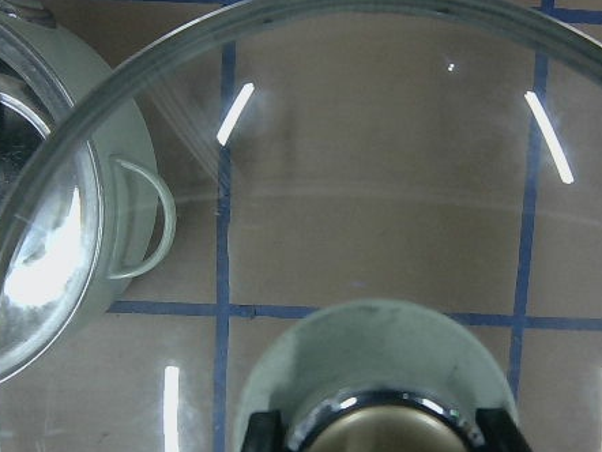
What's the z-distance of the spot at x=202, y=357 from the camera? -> about 512 mm
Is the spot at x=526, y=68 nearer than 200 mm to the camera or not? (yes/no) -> no
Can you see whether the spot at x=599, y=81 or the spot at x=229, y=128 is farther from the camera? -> the spot at x=229, y=128
